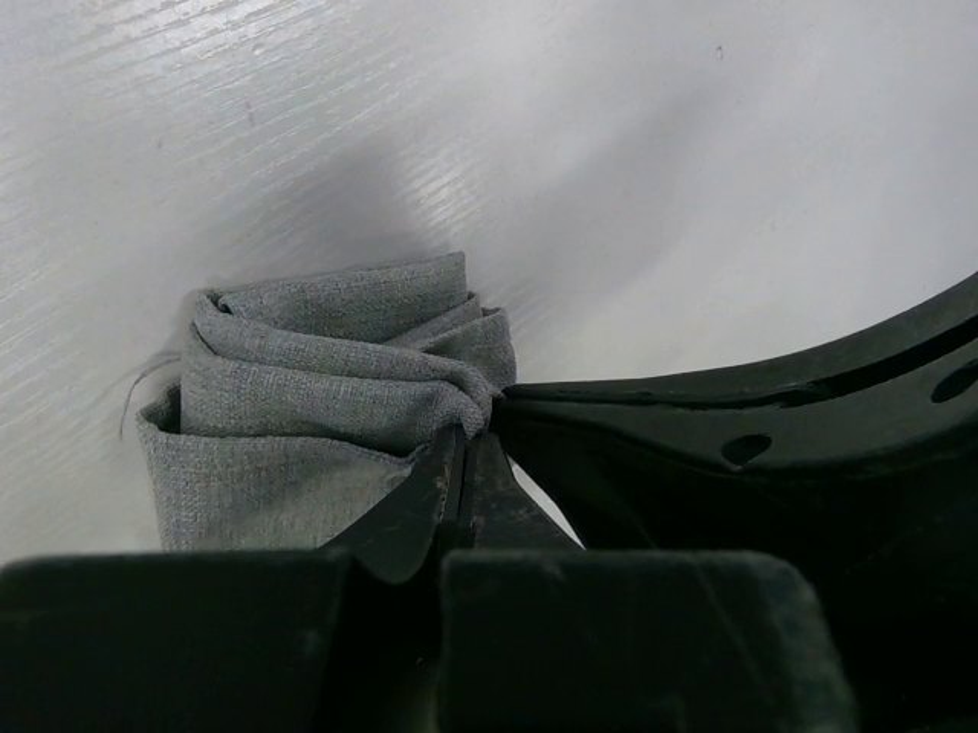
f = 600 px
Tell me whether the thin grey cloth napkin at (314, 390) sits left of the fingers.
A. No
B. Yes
B. Yes
